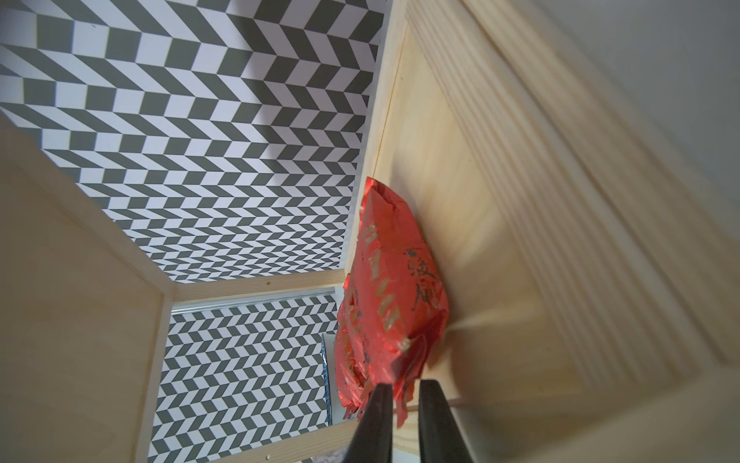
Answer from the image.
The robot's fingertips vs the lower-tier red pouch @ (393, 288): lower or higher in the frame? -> Lower.
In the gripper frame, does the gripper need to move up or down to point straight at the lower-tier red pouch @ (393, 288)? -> Up.
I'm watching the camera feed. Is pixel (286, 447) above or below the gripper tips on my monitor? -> Below.
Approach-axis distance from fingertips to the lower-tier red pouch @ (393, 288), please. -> About 0.8in.
